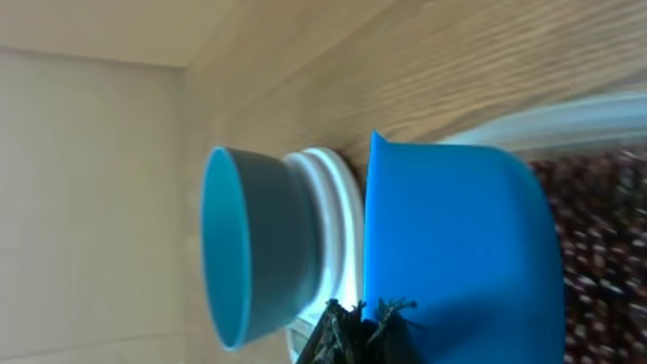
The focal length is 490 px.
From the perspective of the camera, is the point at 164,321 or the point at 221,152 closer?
the point at 221,152

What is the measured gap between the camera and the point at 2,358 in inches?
41.05

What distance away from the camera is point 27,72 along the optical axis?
1.032m

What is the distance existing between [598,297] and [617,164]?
0.156ft

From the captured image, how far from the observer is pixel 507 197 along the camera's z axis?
120mm

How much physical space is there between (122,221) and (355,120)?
34.04 inches

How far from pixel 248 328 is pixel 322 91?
0.230 metres

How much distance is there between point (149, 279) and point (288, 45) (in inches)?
31.27

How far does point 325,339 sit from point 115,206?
113.7cm

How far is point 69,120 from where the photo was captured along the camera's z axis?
1069 mm

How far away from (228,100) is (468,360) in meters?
0.737

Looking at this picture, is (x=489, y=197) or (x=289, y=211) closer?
(x=489, y=197)

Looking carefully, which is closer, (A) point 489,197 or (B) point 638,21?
(A) point 489,197

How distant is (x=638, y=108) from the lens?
0.123 m

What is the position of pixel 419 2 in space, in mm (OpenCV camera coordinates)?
(68, -126, 328)

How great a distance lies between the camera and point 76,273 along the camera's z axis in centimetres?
109.4

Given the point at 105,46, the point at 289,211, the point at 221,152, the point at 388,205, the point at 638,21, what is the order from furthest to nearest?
the point at 105,46, the point at 221,152, the point at 289,211, the point at 638,21, the point at 388,205

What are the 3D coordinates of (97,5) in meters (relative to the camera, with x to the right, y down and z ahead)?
(-0.352, -0.278, 0.781)

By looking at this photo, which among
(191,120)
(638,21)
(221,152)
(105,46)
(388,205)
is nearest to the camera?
(388,205)

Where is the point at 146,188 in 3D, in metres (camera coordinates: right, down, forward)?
(-0.396, 0.013, 1.146)

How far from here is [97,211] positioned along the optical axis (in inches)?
43.57

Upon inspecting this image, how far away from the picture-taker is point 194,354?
1061 millimetres

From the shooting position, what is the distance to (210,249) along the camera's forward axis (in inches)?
19.31
